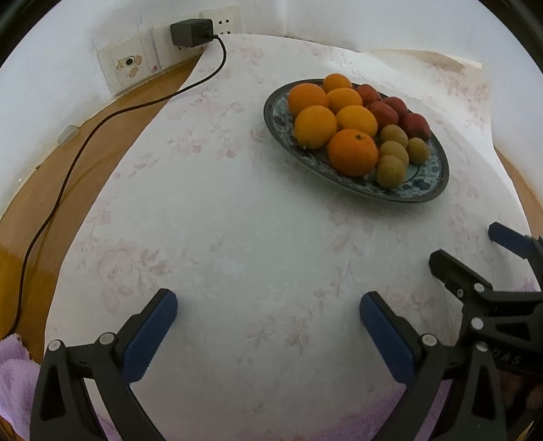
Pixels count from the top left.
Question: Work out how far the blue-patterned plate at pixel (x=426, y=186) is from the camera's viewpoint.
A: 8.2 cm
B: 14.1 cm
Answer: B

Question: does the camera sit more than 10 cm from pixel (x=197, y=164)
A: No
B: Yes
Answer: B

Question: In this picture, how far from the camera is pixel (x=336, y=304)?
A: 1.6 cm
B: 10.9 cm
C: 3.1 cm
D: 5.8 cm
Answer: B

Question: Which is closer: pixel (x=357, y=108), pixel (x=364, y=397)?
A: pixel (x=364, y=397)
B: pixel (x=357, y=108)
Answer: A

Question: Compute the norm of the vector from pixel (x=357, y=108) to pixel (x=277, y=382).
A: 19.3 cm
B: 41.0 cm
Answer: A

